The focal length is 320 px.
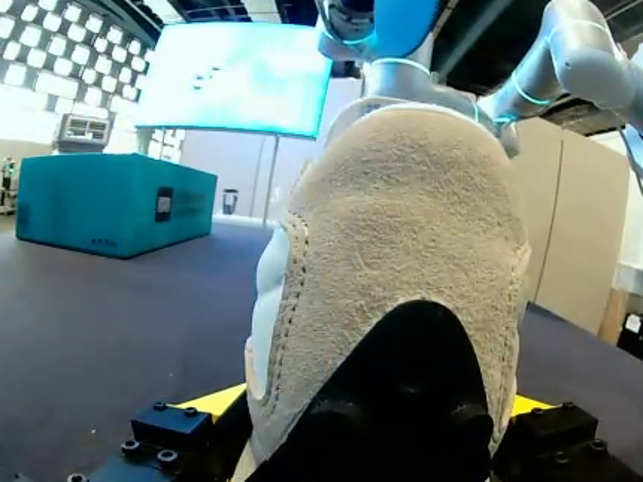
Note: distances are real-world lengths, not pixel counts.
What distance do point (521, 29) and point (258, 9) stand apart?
397.8 cm

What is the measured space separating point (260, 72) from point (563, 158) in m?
2.243

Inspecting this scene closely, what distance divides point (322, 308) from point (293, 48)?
172.8 centimetres

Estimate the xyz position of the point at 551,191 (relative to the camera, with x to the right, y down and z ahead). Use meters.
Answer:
(1.733, -0.426, 1.937)

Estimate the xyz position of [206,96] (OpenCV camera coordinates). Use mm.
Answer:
(-619, -757, 1456)

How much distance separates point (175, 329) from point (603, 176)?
297.5 cm

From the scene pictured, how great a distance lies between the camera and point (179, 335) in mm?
200

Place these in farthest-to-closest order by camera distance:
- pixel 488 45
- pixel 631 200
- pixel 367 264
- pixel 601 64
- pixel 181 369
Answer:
pixel 488 45, pixel 631 200, pixel 601 64, pixel 181 369, pixel 367 264

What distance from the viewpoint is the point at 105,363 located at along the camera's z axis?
0.141 m

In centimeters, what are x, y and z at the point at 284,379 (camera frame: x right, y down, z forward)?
(-1.0, 3.3, 7.0)

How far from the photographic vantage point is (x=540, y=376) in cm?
18.5

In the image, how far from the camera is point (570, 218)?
192.3 cm

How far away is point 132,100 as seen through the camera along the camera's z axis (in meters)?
4.070

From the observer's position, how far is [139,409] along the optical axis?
0.374ft

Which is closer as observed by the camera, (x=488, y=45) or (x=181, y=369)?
(x=181, y=369)

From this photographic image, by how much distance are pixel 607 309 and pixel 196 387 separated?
3138mm

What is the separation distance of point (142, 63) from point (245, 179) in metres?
3.990

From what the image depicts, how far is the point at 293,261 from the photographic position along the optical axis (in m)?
0.076

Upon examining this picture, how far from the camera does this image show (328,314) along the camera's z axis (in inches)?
2.78

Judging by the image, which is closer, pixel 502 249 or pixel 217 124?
pixel 502 249

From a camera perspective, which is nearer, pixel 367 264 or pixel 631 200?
pixel 367 264

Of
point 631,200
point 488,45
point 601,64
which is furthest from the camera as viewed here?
point 488,45

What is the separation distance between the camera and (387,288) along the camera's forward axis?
6.9 centimetres
